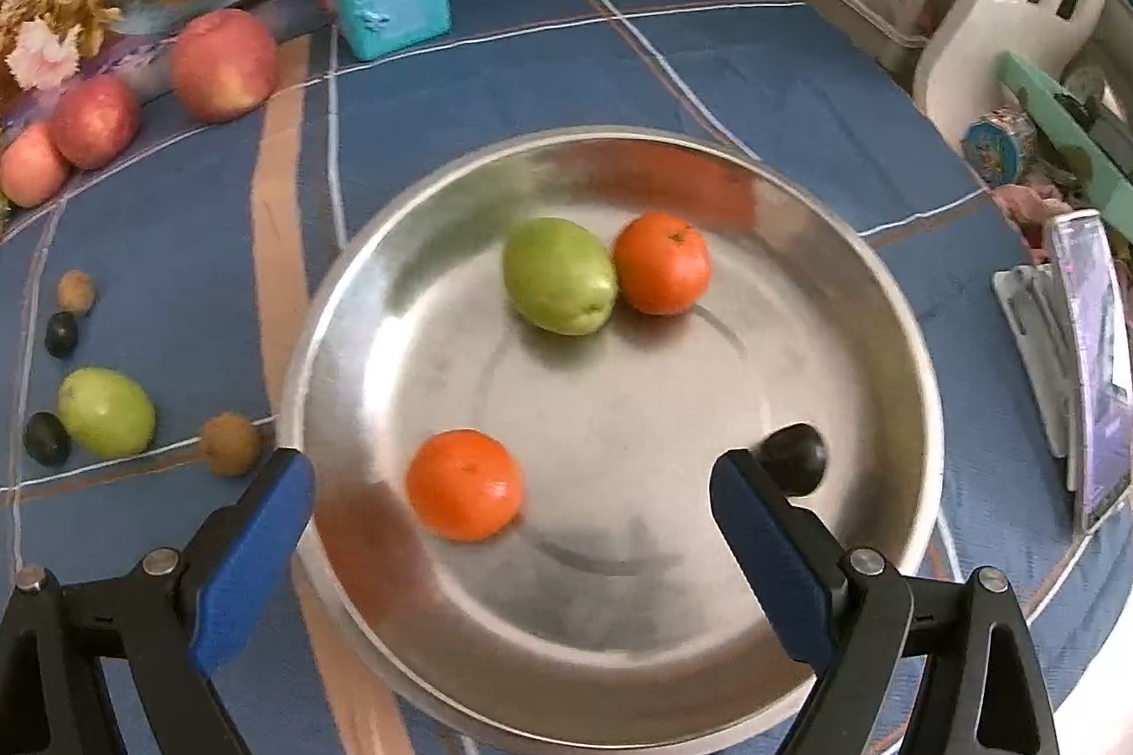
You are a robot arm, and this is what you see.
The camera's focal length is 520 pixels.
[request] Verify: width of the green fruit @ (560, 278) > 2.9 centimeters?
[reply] Yes
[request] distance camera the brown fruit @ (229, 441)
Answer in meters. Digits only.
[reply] 0.170
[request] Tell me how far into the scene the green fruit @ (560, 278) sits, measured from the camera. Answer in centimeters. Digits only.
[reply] 17.6
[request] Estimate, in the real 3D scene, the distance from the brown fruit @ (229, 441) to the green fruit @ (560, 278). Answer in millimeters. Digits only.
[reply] 137
